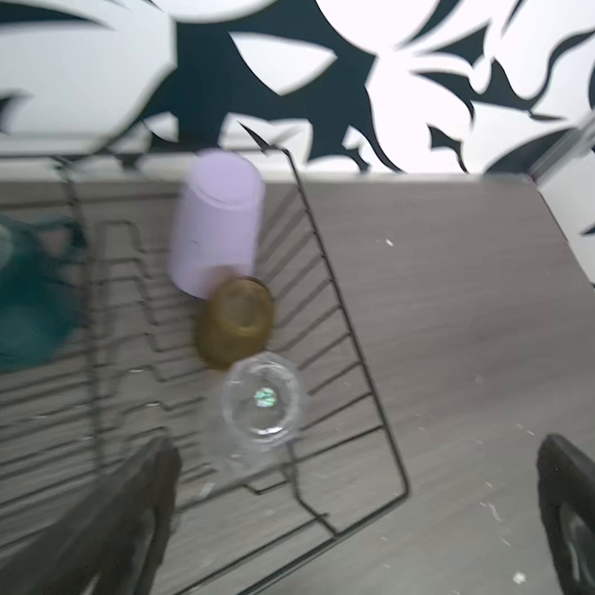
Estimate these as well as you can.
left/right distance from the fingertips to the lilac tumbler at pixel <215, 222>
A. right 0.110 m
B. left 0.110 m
B. left 0.110 m
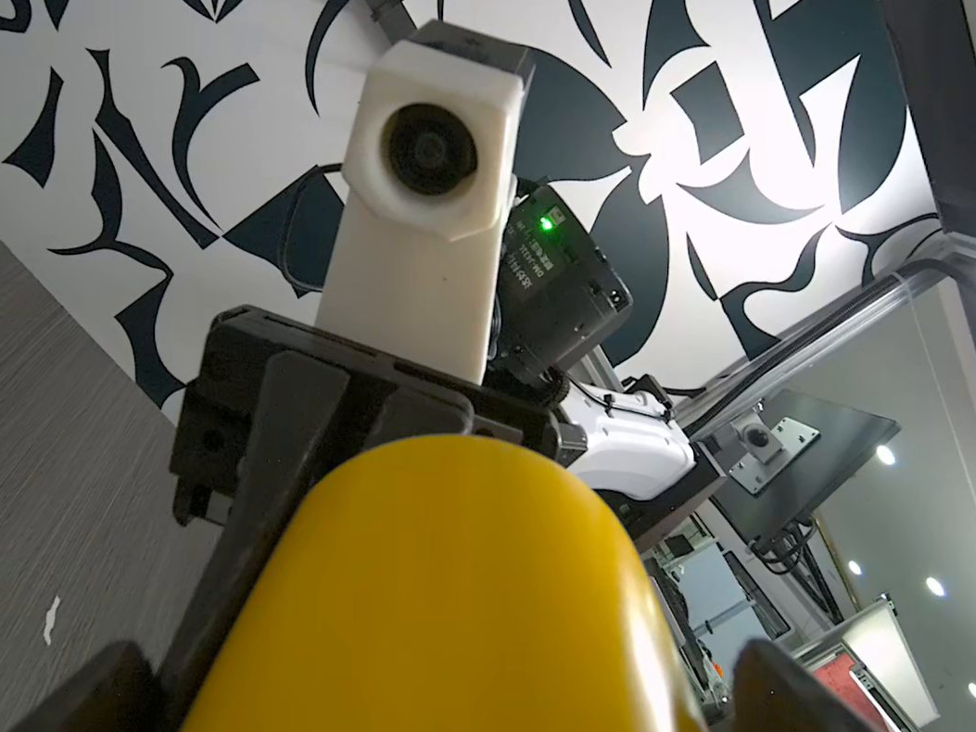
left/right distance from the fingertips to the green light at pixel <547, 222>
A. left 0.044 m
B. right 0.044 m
B. right 0.044 m
